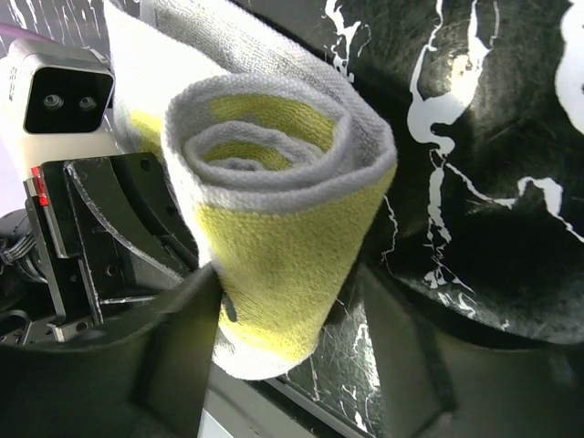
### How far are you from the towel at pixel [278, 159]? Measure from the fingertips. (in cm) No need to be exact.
5 centimetres.

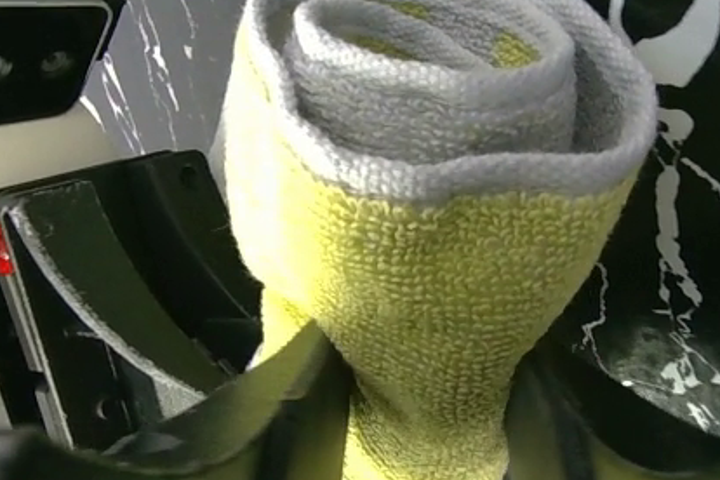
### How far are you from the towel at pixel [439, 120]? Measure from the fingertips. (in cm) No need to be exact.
6 centimetres.

